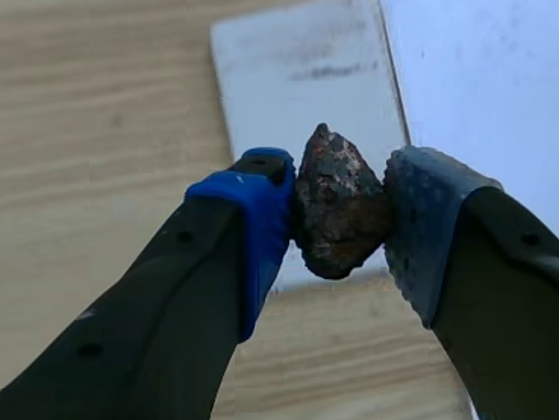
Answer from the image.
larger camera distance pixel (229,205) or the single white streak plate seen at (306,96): the single white streak plate seen at (306,96)
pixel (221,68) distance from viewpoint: 21.3 centimeters
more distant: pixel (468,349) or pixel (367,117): pixel (367,117)
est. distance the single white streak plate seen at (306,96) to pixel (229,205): 11.1 centimeters
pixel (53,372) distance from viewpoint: 7.4 centimeters
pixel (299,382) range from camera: 21.1 centimeters
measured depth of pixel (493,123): 22.0 centimeters
